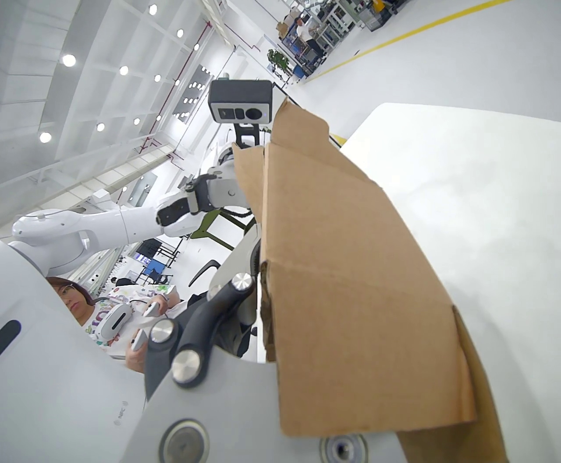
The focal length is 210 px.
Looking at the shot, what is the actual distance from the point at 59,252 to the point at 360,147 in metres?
0.735

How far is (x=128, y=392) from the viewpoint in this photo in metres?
0.362

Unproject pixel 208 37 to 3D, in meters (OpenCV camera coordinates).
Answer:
(-1.988, -5.386, 5.851)

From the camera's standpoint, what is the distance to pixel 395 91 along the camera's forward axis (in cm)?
161.8

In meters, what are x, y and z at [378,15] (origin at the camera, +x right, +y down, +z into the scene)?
(1.410, -2.809, 2.623)

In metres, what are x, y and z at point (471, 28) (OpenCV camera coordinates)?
(1.355, -1.319, 1.234)

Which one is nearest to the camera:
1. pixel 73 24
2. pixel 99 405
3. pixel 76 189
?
pixel 99 405

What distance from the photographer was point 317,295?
0.065 metres

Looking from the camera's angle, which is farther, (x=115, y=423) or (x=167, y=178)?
(x=167, y=178)

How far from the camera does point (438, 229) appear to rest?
0.878 ft

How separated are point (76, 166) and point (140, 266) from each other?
2.962m

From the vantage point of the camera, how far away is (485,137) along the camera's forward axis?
0.268 metres

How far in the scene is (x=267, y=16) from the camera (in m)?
4.354

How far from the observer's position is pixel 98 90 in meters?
4.444

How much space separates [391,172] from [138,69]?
7116mm

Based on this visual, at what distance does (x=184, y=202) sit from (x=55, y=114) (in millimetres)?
6070

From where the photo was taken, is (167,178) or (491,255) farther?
(167,178)

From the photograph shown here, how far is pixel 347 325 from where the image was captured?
0.209 ft

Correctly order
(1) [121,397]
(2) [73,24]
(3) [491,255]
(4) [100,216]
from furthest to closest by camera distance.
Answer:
(2) [73,24] → (4) [100,216] → (1) [121,397] → (3) [491,255]

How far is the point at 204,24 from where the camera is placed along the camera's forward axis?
582.9 cm

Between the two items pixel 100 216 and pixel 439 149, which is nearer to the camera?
pixel 439 149

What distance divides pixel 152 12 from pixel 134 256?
5774 millimetres

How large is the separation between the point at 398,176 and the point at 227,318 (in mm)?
405
